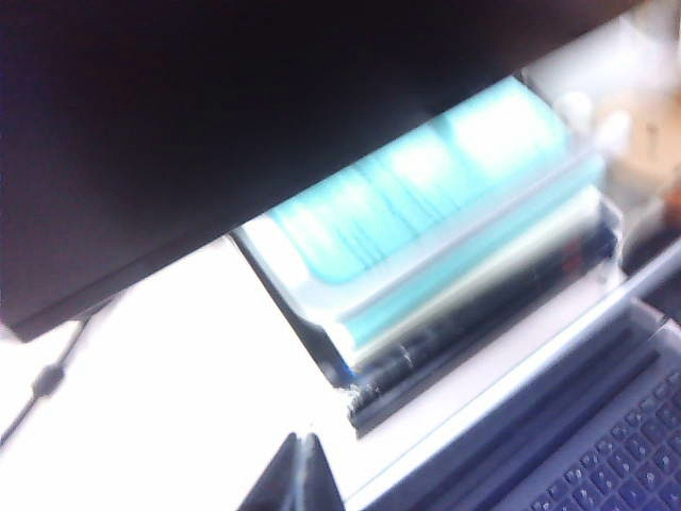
Depth-wise, along the approach, the black monitor @ column 160, row 121 lies in front of the fingers by 9 cm.
The alignment correction needed for the black monitor @ column 160, row 121 in the gripper's own frame is 5 cm to the left and 4 cm up.
